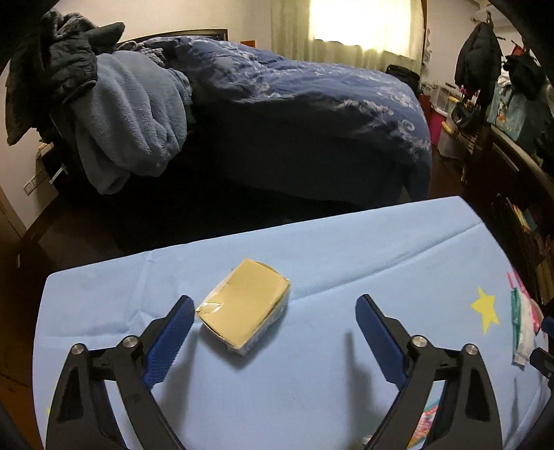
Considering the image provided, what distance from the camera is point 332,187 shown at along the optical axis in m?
0.521

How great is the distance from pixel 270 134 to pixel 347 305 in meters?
0.472

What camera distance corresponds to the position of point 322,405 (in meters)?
0.091

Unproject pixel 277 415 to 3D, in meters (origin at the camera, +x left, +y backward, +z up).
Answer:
(-0.002, -0.088, -0.099)

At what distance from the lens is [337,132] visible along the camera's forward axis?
0.406m

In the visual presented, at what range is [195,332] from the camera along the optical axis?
121 millimetres

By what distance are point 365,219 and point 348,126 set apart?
1.004 feet

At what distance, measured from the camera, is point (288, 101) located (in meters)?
0.408

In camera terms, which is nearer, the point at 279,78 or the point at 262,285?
the point at 262,285

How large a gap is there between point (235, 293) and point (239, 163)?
1.841 feet

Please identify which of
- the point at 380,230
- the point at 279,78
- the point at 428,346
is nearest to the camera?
the point at 428,346

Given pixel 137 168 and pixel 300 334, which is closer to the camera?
pixel 300 334

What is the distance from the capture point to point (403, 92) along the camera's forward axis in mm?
411

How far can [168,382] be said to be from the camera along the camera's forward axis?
3.80 inches

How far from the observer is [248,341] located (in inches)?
4.09

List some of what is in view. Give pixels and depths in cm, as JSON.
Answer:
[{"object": "tan cardboard box", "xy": [242, 305], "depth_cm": 11.5}, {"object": "dark blue quilt", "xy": [294, 104], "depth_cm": 40.7}]

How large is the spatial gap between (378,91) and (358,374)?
577mm

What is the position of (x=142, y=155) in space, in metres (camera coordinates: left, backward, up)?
(0.247, -0.324, 0.156)
